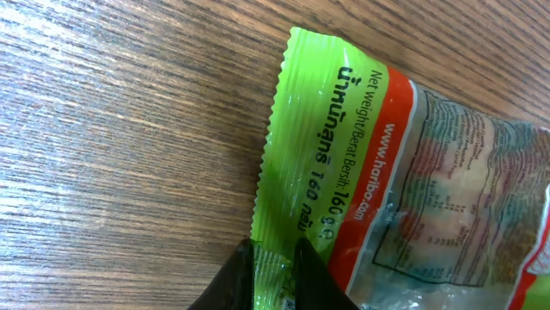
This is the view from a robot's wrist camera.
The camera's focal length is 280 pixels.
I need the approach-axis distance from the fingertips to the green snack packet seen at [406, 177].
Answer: 0.3 in
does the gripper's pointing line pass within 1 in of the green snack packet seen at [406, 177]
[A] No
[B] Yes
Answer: [A]
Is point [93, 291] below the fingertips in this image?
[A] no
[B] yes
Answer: [B]
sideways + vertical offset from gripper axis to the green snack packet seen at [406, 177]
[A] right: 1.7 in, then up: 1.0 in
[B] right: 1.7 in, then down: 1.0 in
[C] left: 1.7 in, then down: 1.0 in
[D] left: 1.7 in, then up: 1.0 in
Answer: [A]
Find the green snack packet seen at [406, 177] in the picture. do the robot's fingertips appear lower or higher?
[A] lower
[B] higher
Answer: [A]
